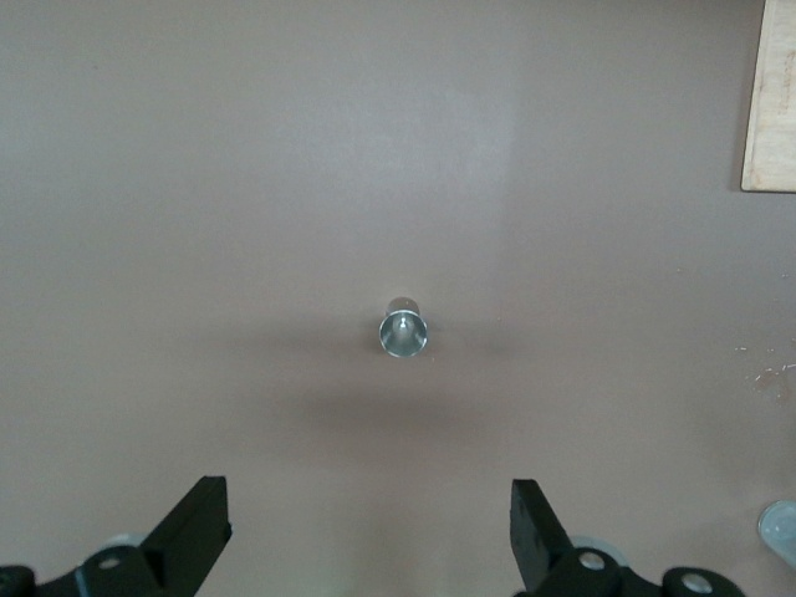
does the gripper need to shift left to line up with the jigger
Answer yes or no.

No.

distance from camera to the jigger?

Approximately 49.1 cm.

